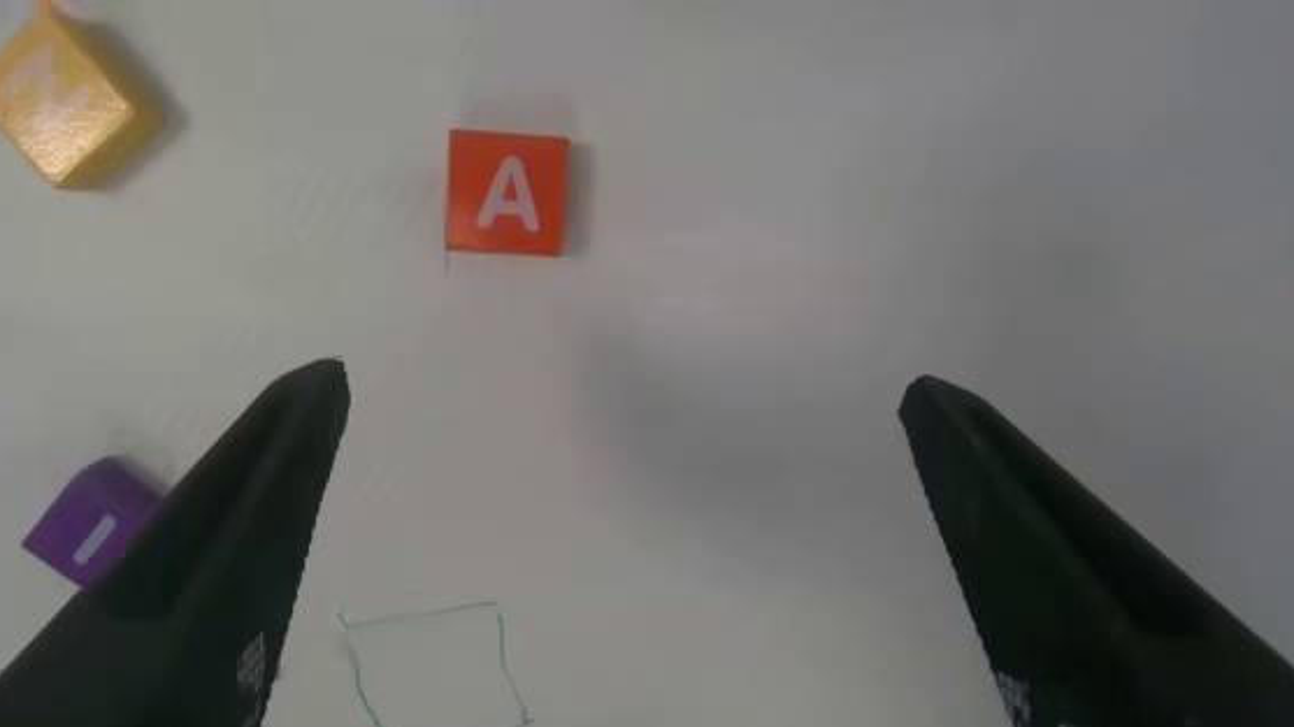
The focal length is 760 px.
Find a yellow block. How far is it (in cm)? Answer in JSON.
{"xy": [63, 101], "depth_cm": 17.9}
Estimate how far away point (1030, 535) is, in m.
0.093
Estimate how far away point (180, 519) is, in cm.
8.7
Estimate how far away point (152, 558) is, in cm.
8.2
